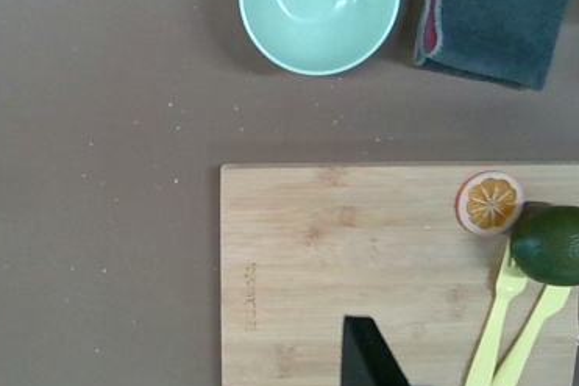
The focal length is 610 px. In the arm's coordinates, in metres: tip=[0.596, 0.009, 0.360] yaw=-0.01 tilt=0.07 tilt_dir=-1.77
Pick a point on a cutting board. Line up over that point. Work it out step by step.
Cutting board: at (322, 241)
Going straight down, the gripper lands at: (198, 104)
Offset right in the image: about 0.107 m
Offset up in the image: about -0.121 m
Image right, in the arm's axes = (cos(yaw), sin(yaw)) = (cos(-0.01), sin(-0.01)) = (1.000, -0.010)
Image up, in the arm's axes = (-sin(yaw), cos(yaw)) = (0.010, 1.000)
Move = offset right * image right + offset up * image up = 0.107 * (1.000, -0.010) + (-0.121) * (0.010, 1.000) = (0.106, -0.122) m
New position = tip + move = (0.596, 0.009) + (0.106, -0.122) = (0.702, -0.113) m
Distance to move = sqrt(0.106^2 + (-0.122)^2) = 0.162 m
Lined up to begin with (within 0.02 m)? 0.162 >= 0.02, so no
